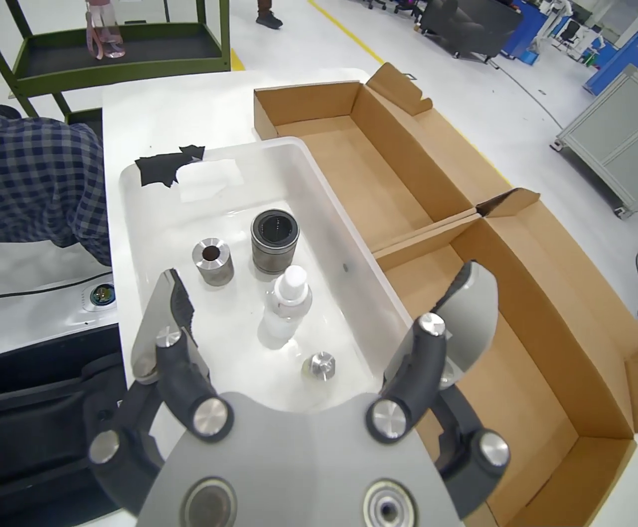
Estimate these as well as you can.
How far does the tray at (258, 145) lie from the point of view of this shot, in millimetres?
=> 269 mm
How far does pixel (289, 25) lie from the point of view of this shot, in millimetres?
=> 2222 mm
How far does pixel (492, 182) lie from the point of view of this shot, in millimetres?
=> 487 mm
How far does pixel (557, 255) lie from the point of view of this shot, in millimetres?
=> 404 mm
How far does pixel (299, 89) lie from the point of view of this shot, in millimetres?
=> 405 mm
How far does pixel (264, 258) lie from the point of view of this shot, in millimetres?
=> 263 mm
